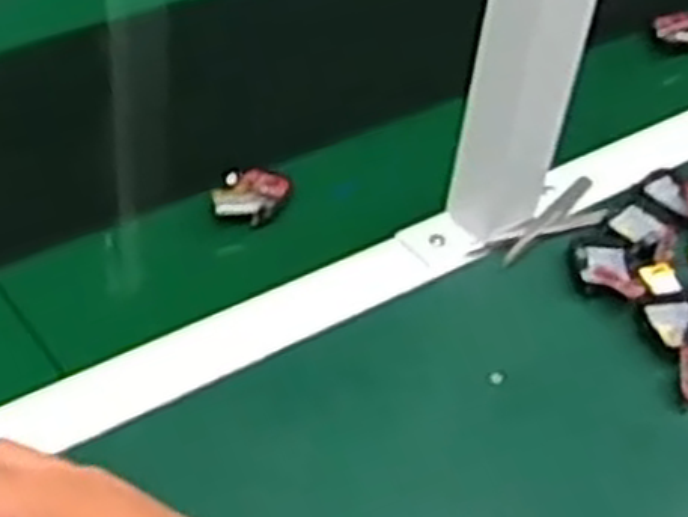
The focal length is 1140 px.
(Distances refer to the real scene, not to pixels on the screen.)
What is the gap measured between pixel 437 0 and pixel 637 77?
0.544 feet

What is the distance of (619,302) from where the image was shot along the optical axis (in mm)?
642

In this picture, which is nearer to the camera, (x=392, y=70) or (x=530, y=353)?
(x=530, y=353)

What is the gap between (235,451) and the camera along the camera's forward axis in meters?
0.584

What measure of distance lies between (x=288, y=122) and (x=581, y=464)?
53.1 cm

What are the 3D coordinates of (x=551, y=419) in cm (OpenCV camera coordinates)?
(10.6, 8.2, 57.9)

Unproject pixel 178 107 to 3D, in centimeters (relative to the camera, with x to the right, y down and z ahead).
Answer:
(-14.8, -13.4, 102.9)

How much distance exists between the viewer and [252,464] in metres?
0.581

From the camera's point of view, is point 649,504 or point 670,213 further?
point 670,213

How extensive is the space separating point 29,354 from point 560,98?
77.2 cm

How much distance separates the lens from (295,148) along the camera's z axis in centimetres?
102.7

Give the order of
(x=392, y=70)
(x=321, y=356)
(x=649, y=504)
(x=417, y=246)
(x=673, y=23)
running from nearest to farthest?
(x=649, y=504), (x=321, y=356), (x=417, y=246), (x=673, y=23), (x=392, y=70)

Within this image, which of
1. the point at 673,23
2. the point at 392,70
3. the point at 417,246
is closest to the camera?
the point at 417,246

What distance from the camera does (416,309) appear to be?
0.627 metres

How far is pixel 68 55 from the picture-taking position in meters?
1.379

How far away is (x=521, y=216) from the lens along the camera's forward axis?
0.680 metres

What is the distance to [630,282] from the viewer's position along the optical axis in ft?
2.110

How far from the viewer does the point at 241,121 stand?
3.364 feet

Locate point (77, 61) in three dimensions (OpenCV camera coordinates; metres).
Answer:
(-0.320, -0.236, 1.382)

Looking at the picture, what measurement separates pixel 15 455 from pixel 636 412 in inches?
12.27

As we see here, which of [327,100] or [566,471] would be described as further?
[327,100]

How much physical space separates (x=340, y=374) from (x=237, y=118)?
0.476 metres

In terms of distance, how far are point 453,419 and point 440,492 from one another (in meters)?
0.038
